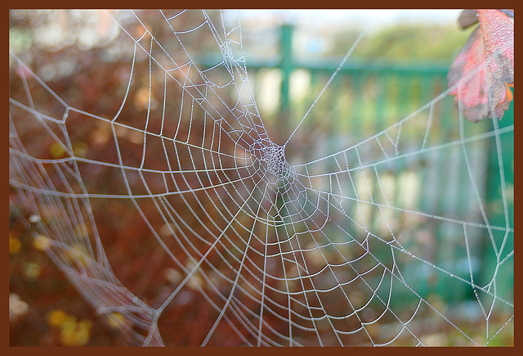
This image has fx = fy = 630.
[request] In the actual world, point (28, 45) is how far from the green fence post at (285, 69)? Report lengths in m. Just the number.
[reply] 1.15
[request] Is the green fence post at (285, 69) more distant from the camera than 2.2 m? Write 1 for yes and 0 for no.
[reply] 1
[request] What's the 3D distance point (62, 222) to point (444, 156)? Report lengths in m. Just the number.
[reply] 1.87
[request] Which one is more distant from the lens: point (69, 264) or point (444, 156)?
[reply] point (444, 156)
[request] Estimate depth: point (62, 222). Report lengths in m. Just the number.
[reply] 2.62
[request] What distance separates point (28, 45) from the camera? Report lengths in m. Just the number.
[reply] 2.51
